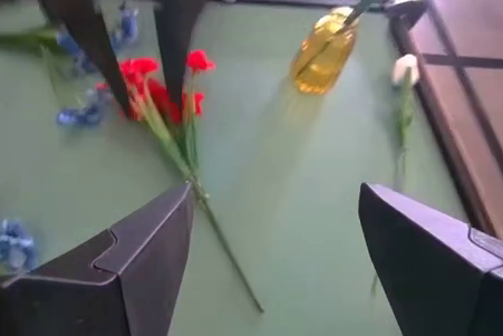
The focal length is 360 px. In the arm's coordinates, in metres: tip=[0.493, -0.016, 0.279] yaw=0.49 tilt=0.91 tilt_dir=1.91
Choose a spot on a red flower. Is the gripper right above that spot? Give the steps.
Red flower: pixel (200, 64)
Going straight down, the gripper lands at: (207, 306)
Gap right in the image: about -0.030 m
Gap up in the image: about 0.272 m
Image right, in the arm's axes = (cos(yaw), sin(yaw)) = (cos(0.49), sin(0.49)) = (0.882, 0.471)
Image up, in the arm's axes = (-sin(yaw), cos(yaw)) = (-0.471, 0.882)
Move = gap right * image right + gap up * image up = -0.030 * (0.882, 0.471) + 0.272 * (-0.471, 0.882) = (-0.155, 0.226) m
Goal = tip + move = (0.493, -0.016) + (-0.155, 0.226) = (0.338, 0.210) m
Length of the move = sqrt((-0.155)^2 + 0.226^2) = 0.274 m
Lined up (within 0.02 m)? 0.274 >= 0.02, so no
